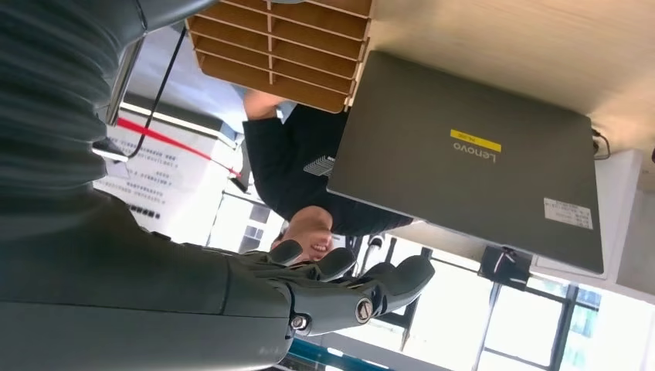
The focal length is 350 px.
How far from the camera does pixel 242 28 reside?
1.223 feet

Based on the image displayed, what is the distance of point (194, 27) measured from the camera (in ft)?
1.29

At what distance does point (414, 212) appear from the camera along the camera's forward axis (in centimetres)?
42.6

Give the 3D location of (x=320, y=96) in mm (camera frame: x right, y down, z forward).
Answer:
(-9, -114, 441)

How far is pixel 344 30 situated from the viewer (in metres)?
0.35

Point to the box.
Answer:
(278,45)

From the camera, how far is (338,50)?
1.206 ft

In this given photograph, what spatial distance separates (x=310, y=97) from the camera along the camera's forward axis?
0.44 metres

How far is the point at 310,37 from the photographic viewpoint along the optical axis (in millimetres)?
370

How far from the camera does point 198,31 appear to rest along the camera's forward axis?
39.4 cm
